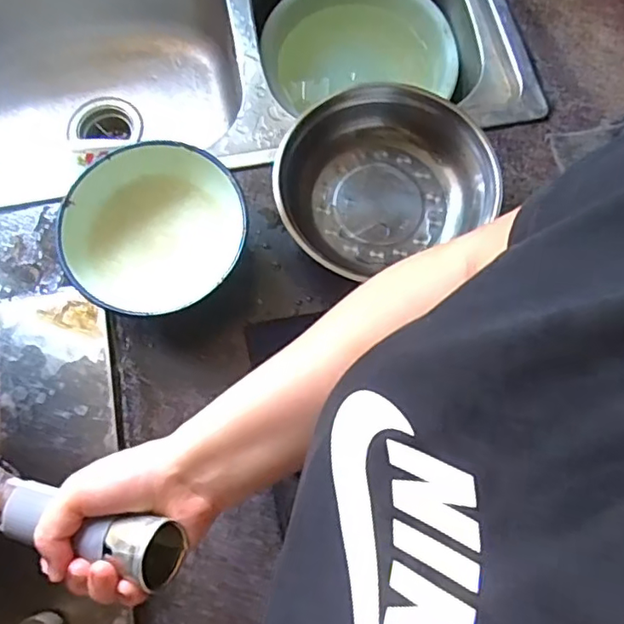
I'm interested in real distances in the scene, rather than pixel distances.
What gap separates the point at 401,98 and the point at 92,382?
43.2cm

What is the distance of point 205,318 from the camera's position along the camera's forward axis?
0.603m

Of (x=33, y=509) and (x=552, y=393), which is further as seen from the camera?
(x=33, y=509)

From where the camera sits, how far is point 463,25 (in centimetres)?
78.0

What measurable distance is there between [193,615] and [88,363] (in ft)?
0.822

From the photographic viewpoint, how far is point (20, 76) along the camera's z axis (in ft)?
2.776

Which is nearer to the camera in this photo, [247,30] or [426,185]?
[426,185]

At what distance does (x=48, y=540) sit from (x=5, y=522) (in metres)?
0.064

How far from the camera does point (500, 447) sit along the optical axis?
206 millimetres

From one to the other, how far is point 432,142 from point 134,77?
1.682 feet

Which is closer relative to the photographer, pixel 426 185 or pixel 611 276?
pixel 611 276

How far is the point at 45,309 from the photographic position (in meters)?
0.589

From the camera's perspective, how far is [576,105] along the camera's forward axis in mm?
692

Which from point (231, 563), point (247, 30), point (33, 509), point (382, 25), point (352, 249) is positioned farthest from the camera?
point (382, 25)

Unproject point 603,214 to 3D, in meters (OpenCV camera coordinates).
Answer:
(0.104, -0.035, 0.214)

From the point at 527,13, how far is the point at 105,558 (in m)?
0.747

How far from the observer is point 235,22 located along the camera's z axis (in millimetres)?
735

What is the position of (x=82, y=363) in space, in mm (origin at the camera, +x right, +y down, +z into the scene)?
(-228, 50, 574)

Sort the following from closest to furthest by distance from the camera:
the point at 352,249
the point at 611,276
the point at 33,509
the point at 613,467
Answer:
the point at 613,467, the point at 611,276, the point at 33,509, the point at 352,249

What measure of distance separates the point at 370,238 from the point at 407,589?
455 mm

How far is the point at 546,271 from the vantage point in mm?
221

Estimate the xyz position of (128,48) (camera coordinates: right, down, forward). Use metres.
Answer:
(-0.286, -0.409, 0.881)

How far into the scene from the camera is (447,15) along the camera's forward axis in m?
0.793
